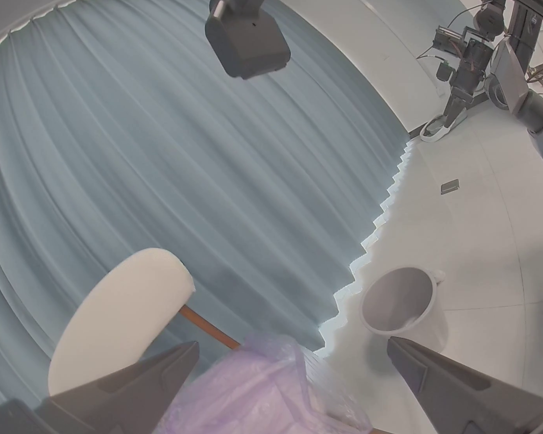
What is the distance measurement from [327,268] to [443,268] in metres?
0.509

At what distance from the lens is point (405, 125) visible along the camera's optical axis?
73.38 inches

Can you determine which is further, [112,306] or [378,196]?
[378,196]

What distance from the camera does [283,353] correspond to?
0.918ft

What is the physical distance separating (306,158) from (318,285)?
66.5cm

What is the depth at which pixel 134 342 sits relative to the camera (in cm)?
35.2

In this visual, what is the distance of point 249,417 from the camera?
201mm

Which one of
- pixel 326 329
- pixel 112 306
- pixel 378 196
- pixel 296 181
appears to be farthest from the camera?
pixel 378 196

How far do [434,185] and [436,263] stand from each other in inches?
25.66

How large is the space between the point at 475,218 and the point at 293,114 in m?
1.075

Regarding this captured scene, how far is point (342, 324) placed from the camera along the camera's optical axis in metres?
0.805

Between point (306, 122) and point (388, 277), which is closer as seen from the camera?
point (388, 277)

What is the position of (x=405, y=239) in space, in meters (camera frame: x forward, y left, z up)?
(0.928, -0.701, -0.103)

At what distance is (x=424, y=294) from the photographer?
46.9cm

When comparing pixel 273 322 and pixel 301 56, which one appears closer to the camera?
pixel 273 322

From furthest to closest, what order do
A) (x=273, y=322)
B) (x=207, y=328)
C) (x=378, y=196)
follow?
(x=378, y=196), (x=273, y=322), (x=207, y=328)

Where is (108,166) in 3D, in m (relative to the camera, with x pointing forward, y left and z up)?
(0.615, 0.582, 0.195)

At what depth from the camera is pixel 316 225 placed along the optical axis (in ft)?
3.302

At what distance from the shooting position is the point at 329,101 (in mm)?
1337

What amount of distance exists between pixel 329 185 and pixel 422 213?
559 millimetres

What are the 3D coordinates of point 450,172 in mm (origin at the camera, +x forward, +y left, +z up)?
(999, -1124, 321)

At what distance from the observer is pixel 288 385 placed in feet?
0.655

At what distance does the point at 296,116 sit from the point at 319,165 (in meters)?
0.321
